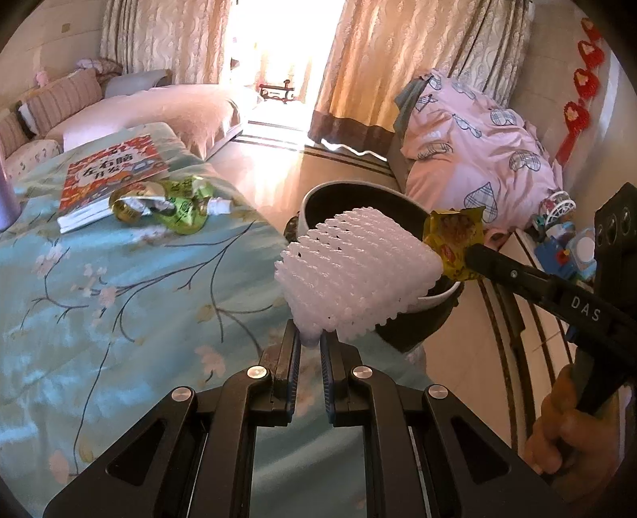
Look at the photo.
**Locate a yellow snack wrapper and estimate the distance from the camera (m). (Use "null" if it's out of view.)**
(456, 236), 0.141 m

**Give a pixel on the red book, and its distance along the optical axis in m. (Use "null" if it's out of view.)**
(110, 175), 0.223 m

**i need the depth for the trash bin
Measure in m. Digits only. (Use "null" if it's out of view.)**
0.294

